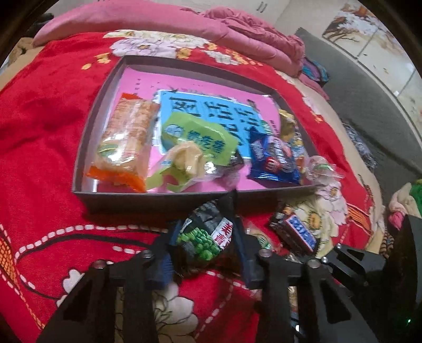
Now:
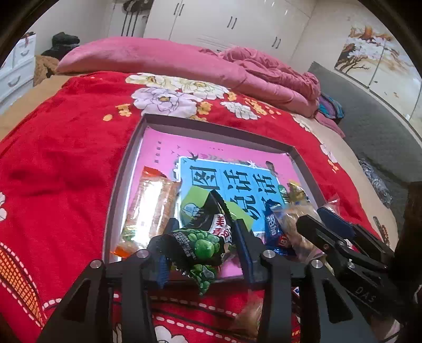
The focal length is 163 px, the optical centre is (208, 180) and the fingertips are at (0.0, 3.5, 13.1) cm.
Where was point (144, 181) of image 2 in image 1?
[121, 102]
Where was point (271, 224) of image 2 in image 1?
[256, 149]
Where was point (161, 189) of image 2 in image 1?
[139, 107]
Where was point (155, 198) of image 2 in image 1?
[132, 115]
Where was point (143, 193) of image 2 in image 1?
[121, 112]
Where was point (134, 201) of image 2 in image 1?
[110, 119]
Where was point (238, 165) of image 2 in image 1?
[219, 99]
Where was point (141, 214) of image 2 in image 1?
[118, 129]
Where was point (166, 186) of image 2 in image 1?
[144, 105]
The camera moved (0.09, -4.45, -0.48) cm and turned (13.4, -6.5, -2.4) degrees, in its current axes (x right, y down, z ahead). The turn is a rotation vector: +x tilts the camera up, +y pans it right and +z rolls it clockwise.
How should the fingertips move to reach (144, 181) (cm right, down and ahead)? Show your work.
Match in image 1: (121, 102)
Lens distortion: too large to triangulate
Estimated depth ≈ 15.3 cm
Right of the camera ≈ -6.3 cm
Down from the camera ≈ 0.0 cm
Offset = (right, down, depth) - fingertips = (-6.3, 0.0, 15.3) - (0.0, 3.5, 13.1) = (-6.3, -3.5, 2.2) cm
Between the fingers? no
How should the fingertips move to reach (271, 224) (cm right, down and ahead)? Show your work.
Match in image 1: (256, 149)
Lens distortion: too large to triangulate
Estimated depth ≈ 18.1 cm
Right of the camera ≈ 7.6 cm
Down from the camera ≈ 5.2 cm
Offset = (right, down, depth) - fingertips = (7.6, 5.2, 18.1) - (0.0, 3.5, 13.1) = (7.6, 1.7, 5.0) cm
Between the fingers? no
